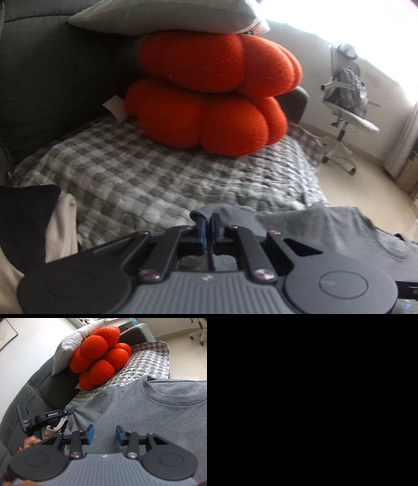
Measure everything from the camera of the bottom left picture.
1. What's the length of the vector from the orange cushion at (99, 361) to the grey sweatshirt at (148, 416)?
14.2 inches
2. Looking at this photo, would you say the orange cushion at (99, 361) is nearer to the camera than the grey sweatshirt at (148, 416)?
no
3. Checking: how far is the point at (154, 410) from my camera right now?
5.7 inches
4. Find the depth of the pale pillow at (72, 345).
14.4 inches
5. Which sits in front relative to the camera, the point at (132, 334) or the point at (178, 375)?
the point at (132, 334)
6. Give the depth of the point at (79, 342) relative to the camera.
15.7 inches
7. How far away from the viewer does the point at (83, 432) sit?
4.0 inches
